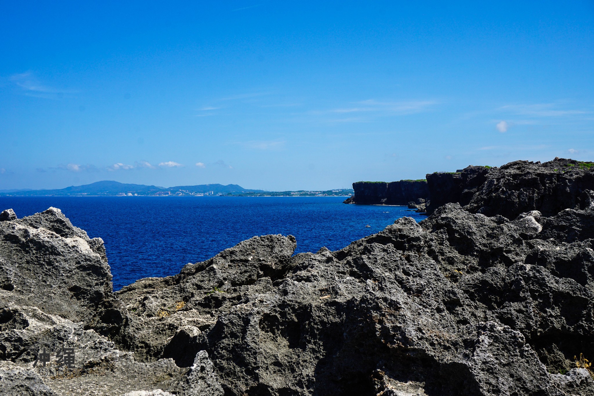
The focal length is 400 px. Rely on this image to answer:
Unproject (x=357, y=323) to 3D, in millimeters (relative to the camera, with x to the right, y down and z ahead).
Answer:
(1040, 2155, 6938)

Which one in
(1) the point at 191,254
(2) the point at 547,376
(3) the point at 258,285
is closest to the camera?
(2) the point at 547,376

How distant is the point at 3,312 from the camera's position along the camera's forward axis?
27.5 ft

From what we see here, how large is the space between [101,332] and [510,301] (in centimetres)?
925

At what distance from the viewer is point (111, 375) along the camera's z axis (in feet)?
21.8

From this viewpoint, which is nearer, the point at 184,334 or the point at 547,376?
the point at 547,376

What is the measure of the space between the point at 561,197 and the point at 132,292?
1151 inches

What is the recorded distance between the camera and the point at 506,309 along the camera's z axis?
25.3 feet

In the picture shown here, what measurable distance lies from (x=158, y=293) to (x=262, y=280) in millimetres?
3613

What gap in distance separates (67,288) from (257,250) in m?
6.46

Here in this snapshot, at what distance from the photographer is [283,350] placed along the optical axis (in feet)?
25.0

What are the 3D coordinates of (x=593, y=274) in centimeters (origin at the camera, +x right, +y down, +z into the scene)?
(653, 167, 888)

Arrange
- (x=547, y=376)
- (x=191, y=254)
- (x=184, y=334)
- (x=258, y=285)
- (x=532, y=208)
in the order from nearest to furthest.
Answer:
(x=547, y=376), (x=184, y=334), (x=258, y=285), (x=532, y=208), (x=191, y=254)

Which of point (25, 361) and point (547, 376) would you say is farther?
point (25, 361)

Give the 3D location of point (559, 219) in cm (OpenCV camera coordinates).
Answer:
(814, 67, 1251)

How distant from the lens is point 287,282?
9.09 metres

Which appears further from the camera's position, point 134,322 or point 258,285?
point 258,285

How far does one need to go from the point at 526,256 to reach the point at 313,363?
690 centimetres

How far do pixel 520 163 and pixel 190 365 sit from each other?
37.9 metres

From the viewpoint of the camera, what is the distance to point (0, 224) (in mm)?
10180

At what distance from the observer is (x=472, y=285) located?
8.88 m

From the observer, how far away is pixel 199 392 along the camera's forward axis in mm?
6195

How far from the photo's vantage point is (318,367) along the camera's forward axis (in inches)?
282
